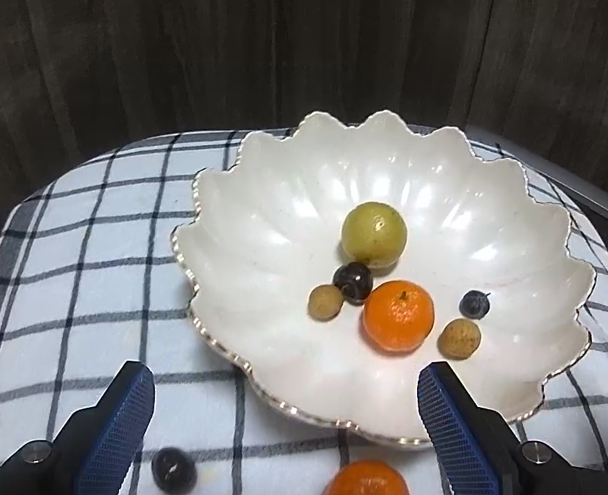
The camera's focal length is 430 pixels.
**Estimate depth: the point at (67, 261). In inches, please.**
About 12.3 in.

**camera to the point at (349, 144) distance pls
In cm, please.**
That's 36.0 cm.

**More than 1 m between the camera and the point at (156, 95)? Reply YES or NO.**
NO

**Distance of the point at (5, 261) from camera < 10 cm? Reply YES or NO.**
NO

